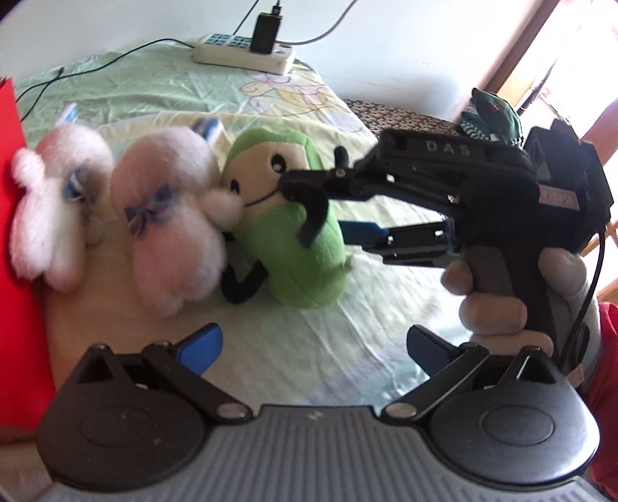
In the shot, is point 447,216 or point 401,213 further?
point 401,213

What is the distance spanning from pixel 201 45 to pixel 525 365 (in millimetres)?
517

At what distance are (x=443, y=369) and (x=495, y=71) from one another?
1.305m

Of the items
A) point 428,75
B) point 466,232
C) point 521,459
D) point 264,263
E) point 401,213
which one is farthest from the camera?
point 428,75

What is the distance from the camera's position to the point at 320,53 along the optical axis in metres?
0.579

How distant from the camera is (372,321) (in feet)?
0.687

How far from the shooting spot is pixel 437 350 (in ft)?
0.331

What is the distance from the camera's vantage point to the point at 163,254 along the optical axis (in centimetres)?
13.8

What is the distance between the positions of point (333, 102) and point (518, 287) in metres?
0.367

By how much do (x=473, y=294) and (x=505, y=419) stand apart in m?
0.104

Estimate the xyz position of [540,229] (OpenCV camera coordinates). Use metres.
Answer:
(0.122, -0.015, 0.122)

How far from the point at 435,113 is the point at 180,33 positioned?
3.051 ft

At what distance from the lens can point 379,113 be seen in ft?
2.332

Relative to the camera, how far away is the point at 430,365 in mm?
106

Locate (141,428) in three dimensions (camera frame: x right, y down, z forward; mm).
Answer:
(-39, 38, 46)

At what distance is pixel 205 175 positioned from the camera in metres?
0.158

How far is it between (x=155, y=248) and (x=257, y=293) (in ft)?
0.253

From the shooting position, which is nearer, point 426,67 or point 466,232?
point 466,232

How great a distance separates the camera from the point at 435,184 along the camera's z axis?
0.404 feet

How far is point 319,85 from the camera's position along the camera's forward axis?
41.0 centimetres

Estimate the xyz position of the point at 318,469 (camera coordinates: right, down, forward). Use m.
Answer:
(0.000, 0.040, 0.043)

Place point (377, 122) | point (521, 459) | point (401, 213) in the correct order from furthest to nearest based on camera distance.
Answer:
point (377, 122) → point (401, 213) → point (521, 459)
